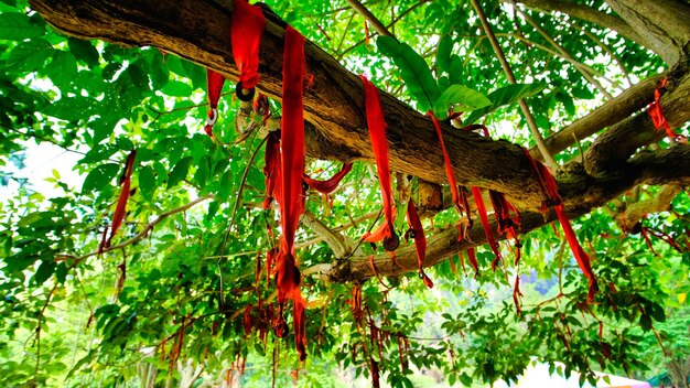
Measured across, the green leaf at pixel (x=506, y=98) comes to 6 cm.
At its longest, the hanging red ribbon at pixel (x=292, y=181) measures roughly 71 cm.
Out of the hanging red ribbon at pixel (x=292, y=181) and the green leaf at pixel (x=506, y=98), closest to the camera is the hanging red ribbon.
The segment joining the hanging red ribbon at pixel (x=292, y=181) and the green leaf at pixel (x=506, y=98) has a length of 106 cm.
